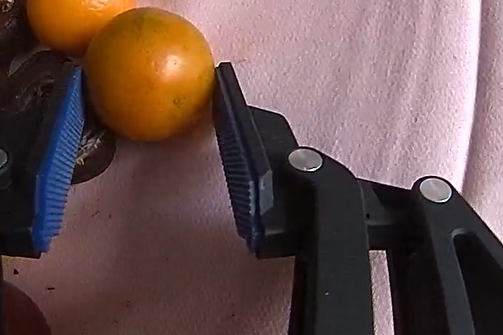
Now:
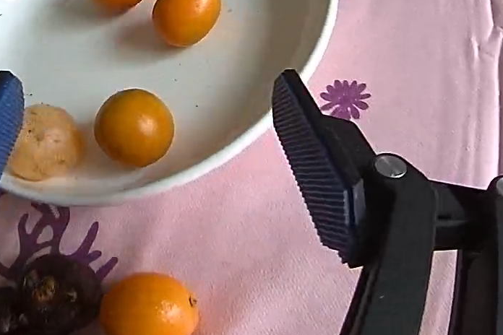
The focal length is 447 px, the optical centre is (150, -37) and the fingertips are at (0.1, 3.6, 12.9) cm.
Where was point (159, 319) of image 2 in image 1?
[86, 7]
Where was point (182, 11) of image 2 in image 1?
out of view
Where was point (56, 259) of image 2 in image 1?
out of view
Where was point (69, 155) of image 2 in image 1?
out of view
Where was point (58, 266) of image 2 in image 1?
out of view
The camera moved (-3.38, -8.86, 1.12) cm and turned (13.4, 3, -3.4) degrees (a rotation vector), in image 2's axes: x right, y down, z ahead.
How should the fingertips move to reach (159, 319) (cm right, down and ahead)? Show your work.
Match in image 1: (86, 7)
Lens distortion: too large to triangulate
Depth ≈ 12.3 cm
Right of the camera ≈ 0.3 cm
Down from the camera ≈ 12.9 cm
From the fingertips = (right, down, depth) - fingertips = (0.3, 12.9, 12.3) - (0.1, 3.6, 12.9) = (0.2, 9.3, -0.6) cm
Between the fingers? no
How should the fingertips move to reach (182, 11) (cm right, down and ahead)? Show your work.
Match in image 1: out of view, so can't triangulate
Depth ≈ 24.5 cm
Right of the camera = (x - centre x) * depth / focal length = (182 - 150) * 24.5 / 447 = 1.8 cm
Down from the camera = (y - centre y) * depth / focal length = (11 - (-37)) * 24.5 / 447 = 2.6 cm
From the fingertips = (right, down, depth) - fingertips = (1.8, 2.6, 24.5) - (0.1, 3.6, 12.9) = (1.7, -1.0, 11.6) cm
Between the fingers? no
